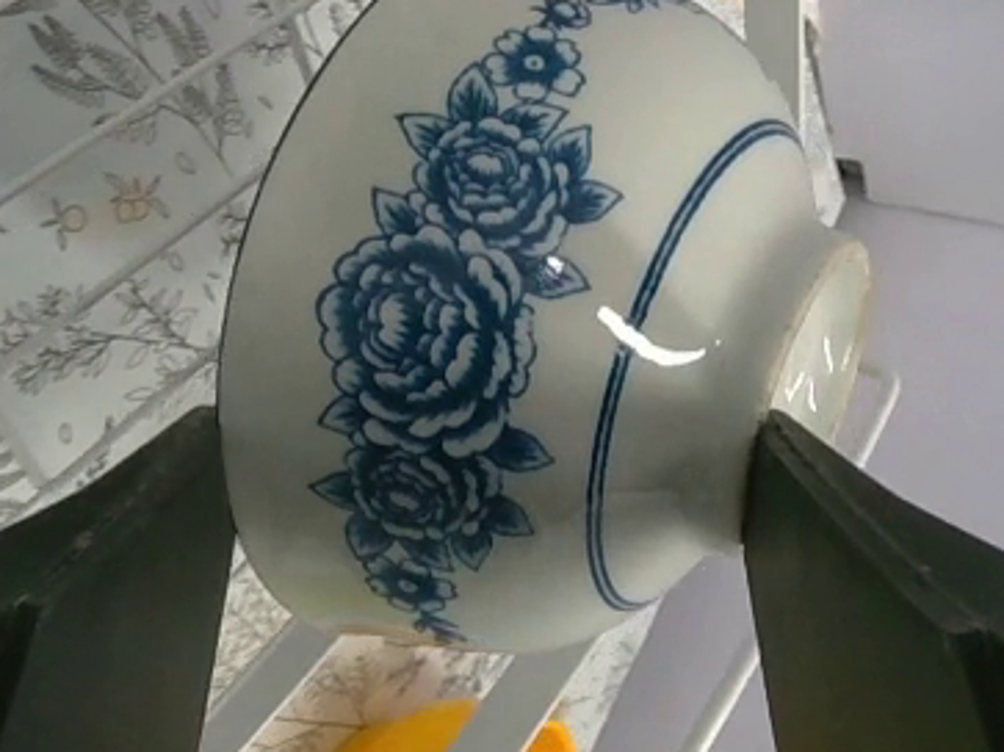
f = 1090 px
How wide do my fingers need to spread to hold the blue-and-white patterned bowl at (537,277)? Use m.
0.066 m

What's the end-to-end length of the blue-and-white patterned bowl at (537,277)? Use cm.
9.4 cm

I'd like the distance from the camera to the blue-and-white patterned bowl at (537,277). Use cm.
12.3 cm

